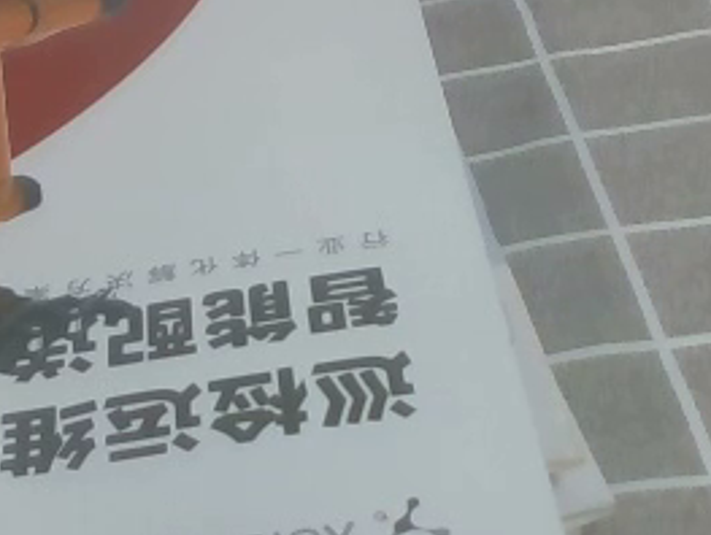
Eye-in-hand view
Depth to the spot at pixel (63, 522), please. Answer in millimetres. 284 mm
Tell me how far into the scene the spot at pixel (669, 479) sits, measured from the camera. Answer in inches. 12 in
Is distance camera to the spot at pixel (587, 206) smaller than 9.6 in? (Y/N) N
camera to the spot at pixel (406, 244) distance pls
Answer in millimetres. 337 mm
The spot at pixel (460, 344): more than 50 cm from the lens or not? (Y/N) N
